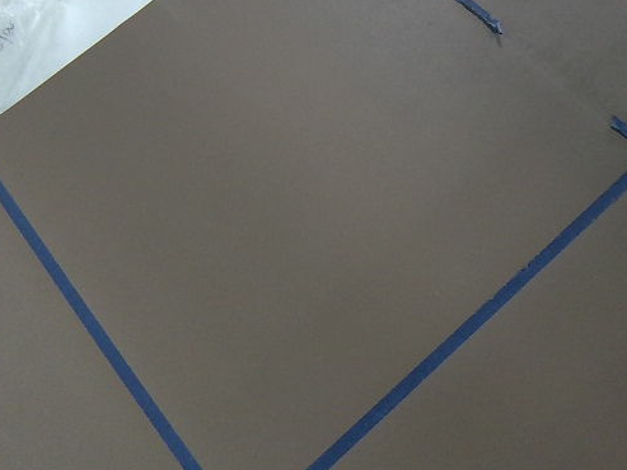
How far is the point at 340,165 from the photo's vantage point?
0.46 meters

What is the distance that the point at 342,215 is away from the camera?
0.45m

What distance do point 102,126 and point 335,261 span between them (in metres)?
0.23

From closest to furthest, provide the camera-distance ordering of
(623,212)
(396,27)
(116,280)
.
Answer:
1. (623,212)
2. (116,280)
3. (396,27)

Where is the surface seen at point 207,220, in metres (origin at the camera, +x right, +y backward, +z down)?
(-0.082, -0.463, -0.011)

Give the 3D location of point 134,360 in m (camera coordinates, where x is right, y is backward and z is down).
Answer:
(-0.130, -0.438, 0.091)

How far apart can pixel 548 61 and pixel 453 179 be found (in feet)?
0.42

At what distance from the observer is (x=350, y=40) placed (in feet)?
1.62

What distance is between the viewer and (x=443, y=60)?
47.8 centimetres

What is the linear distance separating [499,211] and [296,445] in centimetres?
22.1

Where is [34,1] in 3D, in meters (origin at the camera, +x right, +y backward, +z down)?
(-0.309, -0.656, -0.259)

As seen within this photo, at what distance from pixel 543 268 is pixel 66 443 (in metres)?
0.36

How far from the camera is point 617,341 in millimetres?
399

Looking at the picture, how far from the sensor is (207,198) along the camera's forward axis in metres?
0.47

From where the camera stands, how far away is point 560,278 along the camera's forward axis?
0.42m

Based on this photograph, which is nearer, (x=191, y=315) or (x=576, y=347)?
(x=576, y=347)

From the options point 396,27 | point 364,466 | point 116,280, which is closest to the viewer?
point 364,466

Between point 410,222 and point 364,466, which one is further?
point 410,222

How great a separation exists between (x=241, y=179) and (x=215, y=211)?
32mm

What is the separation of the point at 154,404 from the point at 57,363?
0.08 metres

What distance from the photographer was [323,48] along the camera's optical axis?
0.49 m

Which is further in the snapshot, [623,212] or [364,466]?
[623,212]

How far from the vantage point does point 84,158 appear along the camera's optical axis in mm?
492
